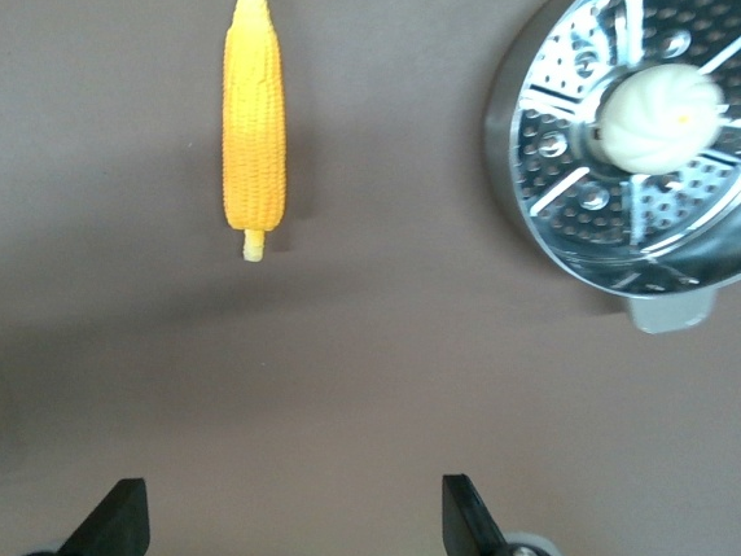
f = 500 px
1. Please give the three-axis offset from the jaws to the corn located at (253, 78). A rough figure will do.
2 inches left, 8 inches up and 9 inches forward from the fingertips.
